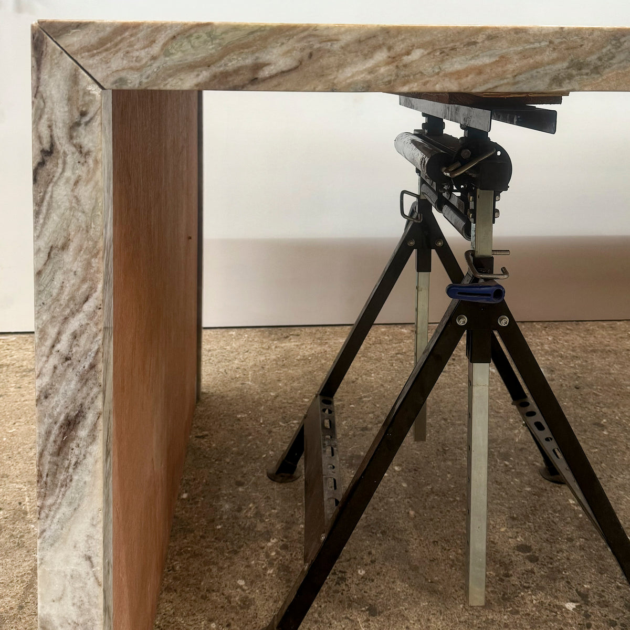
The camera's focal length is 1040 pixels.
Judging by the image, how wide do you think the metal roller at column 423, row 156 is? Approx. 0.04 metres
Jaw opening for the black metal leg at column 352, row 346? Approx. 0.03 metres
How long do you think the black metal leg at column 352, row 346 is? Approx. 0.61 metres
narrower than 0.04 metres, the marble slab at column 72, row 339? No
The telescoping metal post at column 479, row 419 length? Approx. 0.61 metres
